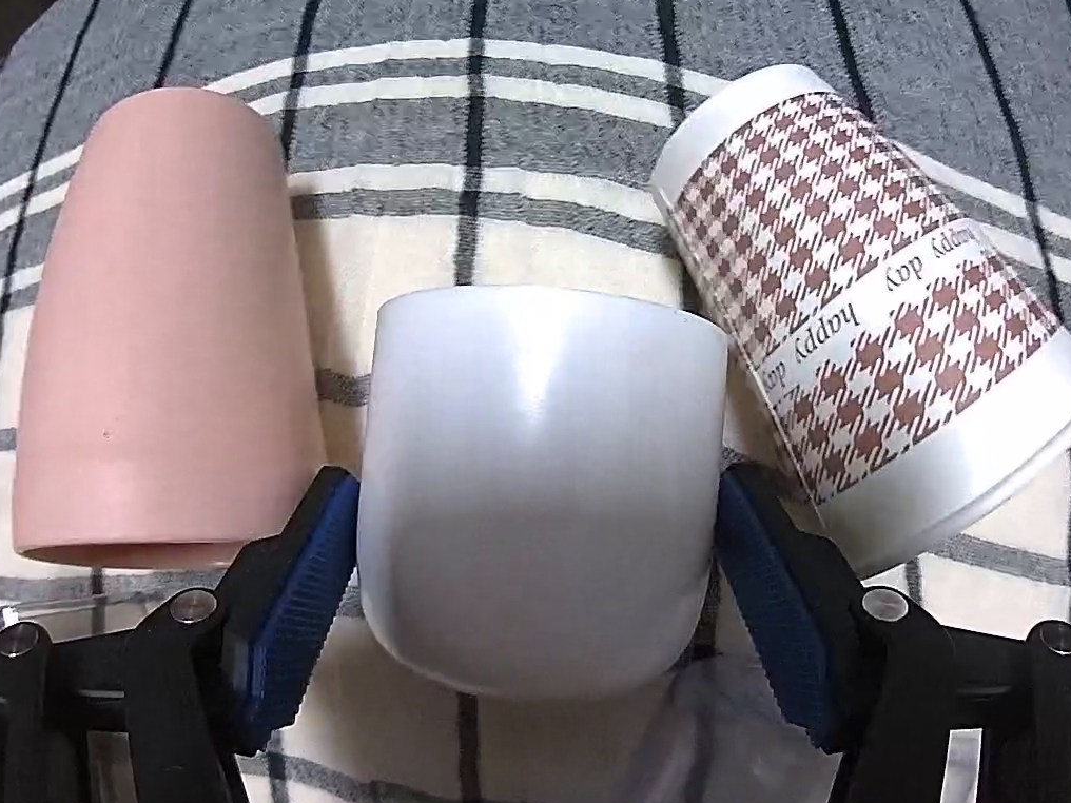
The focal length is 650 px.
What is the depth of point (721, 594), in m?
0.139
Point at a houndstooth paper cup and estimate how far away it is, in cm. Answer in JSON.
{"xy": [916, 382], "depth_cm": 8.9}
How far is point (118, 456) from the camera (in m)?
0.091
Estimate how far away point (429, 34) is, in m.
0.196
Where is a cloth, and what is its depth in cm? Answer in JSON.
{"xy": [476, 62], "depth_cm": 19.0}
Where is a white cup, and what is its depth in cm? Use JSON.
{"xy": [541, 438], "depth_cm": 8.9}
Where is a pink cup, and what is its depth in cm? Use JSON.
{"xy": [167, 429], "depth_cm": 9.7}
